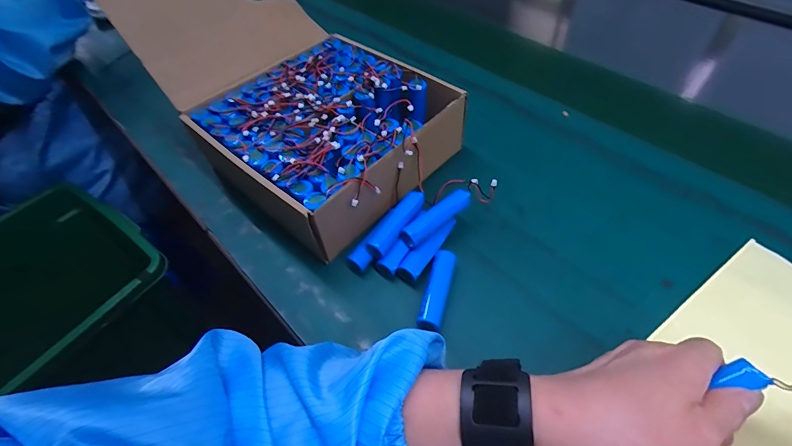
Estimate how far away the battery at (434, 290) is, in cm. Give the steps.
Edges: (448, 250), (427, 330)
Real size ≈ 6.7 cm
Apparent size = sqrt((448 - 427)^2 + (330 - 250)^2) = 83 px
Focal length ≈ 400 px
Depth = focal length * real size / apparent size = 400 * 6.7 / 83 = 32.3 cm
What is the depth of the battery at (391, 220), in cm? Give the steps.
Edges: (420, 191), (370, 253)
Real size ≈ 6.9 cm
Apparent size = sqrt((420 - 370)^2 + (253 - 191)^2) = 80 px
Depth = focal length * real size / apparent size = 400 * 6.9 / 80 = 34.5 cm
